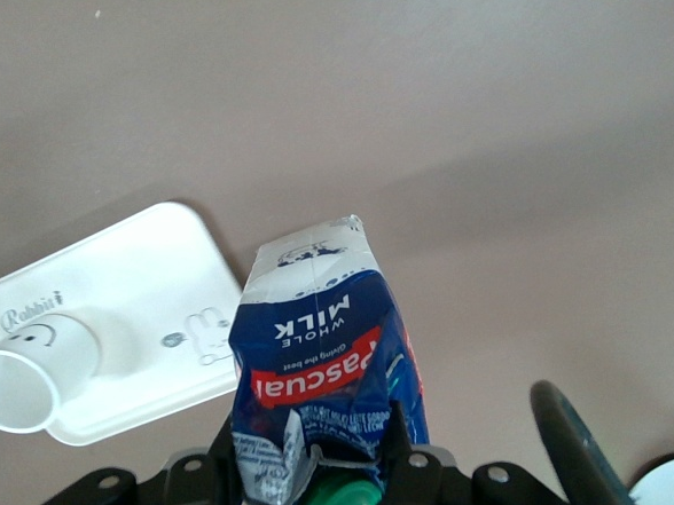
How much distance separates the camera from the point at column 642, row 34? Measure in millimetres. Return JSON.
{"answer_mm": 372}
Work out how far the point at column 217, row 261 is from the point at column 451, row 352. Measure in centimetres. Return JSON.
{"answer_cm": 27}
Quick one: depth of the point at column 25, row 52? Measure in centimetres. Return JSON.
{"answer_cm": 40}
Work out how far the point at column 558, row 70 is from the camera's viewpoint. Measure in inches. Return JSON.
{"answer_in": 15}
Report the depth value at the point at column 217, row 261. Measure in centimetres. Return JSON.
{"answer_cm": 45}
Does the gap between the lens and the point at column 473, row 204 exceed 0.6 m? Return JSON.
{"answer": false}
